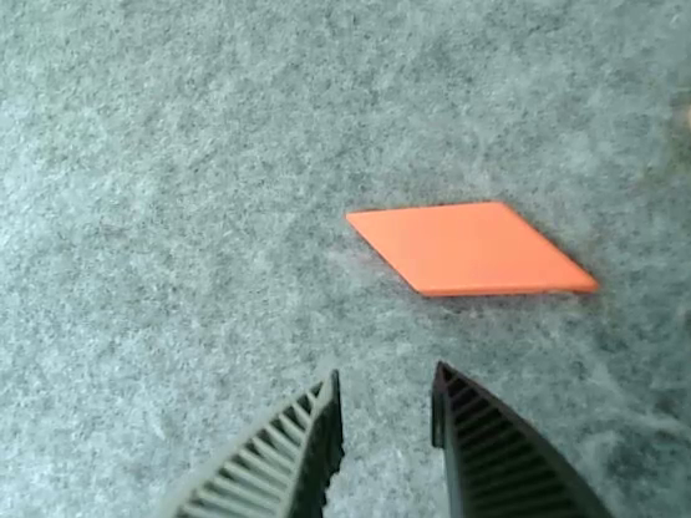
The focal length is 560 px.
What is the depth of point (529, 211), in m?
0.154
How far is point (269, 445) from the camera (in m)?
0.104
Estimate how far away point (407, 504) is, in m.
0.151
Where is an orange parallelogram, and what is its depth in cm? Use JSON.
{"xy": [472, 249], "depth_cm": 14.9}
